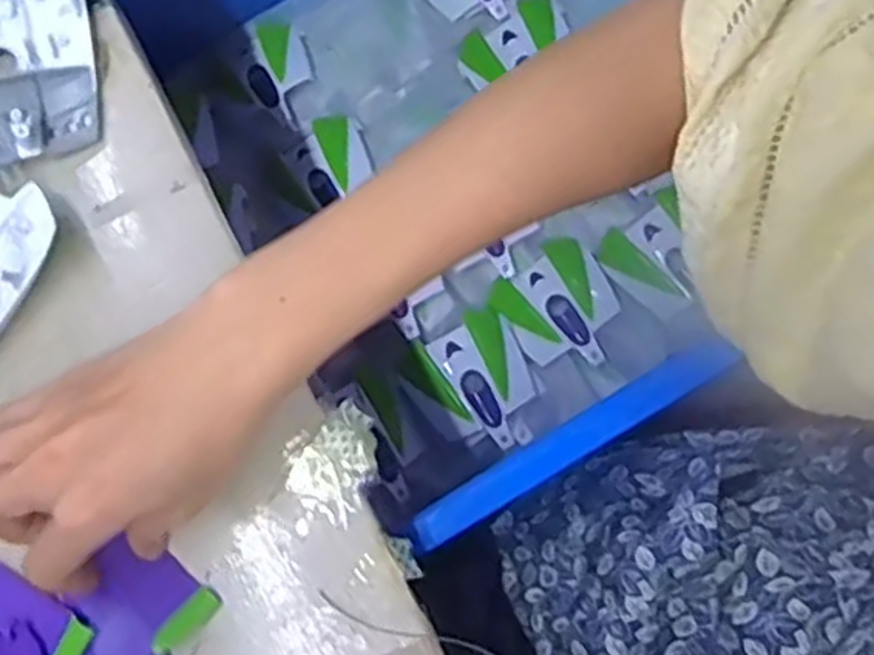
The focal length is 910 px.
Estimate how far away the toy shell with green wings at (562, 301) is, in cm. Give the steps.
Opposite edges: (489, 302), (619, 302)
True span ≈ 10.4 cm
Apparent span = 619 - 489 = 130 px
Depth = focal length · true span / apparent span = 910 · 10.4 / 130 = 72.8 cm
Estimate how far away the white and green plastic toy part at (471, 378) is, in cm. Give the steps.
Opposite edges: (466, 315), (528, 441)
True span ≈ 11.0 cm
Apparent span = √((528 - 466)² + (441 - 315)²) = 140 px
Depth = focal length · true span / apparent span = 910 · 11.0 / 140 = 71.5 cm
